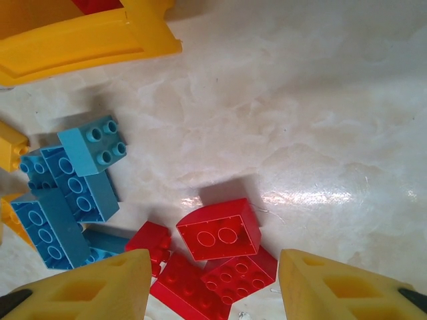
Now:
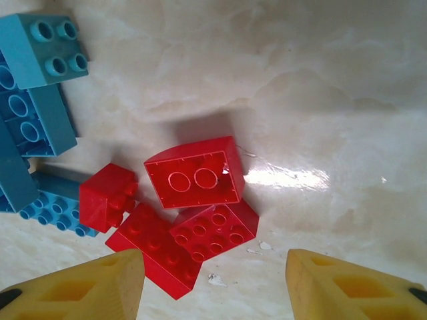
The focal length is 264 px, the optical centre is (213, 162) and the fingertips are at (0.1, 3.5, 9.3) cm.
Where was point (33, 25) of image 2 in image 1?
[88, 132]
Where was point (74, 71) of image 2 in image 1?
[116, 156]
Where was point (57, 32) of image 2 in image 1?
[103, 130]
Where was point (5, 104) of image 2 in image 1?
[65, 184]
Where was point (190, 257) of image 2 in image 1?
[220, 300]
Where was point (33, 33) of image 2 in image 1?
[88, 137]
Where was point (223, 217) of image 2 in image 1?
[245, 266]
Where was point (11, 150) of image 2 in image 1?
[70, 219]
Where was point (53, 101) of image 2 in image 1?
[100, 177]
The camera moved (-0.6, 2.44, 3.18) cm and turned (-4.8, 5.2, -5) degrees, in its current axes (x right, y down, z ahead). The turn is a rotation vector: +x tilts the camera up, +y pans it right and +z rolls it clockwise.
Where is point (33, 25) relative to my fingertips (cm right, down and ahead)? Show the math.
Match in image 1: (88, 132)
Lens distortion: small
With the camera's turn undone = (88, 132) rotated by (4.8, -5.2, 5) degrees = (59, 95)
Shift in y = 95 − 25 = 70 px
Pixels from centre = 95 − 162 = -67 px
Depth = (focal length × move down − pixels from centre × move ahead) ÷ shift = (264 × 2.44 − (-67) × 3.18) ÷ 70 = (644.16 − (-213.06)) ÷ 70 = 857.22 ÷ 70 = 12.2 cm
Right of the camera ≈ -8.5 cm
Down from the camera ≈ -6.5 cm
From the fingertips = (right, down, depth) − fingertips = (-8.5, -6.5, 12.2) − (0.1, 3.5, 9.3) = (-8.6, -10.0, 2.9) cm
If I closed now, would that point be between the fingertips? no
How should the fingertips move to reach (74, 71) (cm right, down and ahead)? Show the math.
Match in image 1: (116, 156)
Lens distortion: small
With the camera's turn undone = (116, 156) rotated by (4.8, -5.2, 5) degrees = (89, 123)
Shift in y = 123 − 71 = 52 px
Pixels from centre = 123 − 162 = -39 px
Depth = (focal length × move down − pixels from centre × move ahead) ÷ shift = (264 × 2.44 − (-39) × 3.18) ÷ 52 = (644.16 − (-124.02)) ÷ 52 = 768.18 ÷ 52 = 14.8 cm
Right of the camera = (x − centre x) × depth ÷ focal length = (74 − 213) × 14.8 ÷ 264 = -7.8 cm
Down from the camera = (y − centre y) × depth ÷ focal length = (71 − 162) × 14.8 ÷ 264 = -5.1 cm
From the fingertips = (right, down, depth) − fingertips = (-7.8, -5.1, 14.8) − (0.1, 3.5, 9.3) = (-7.9, -8.6, 5.5) cm
If I closed now, would that point be between the fingertips? no
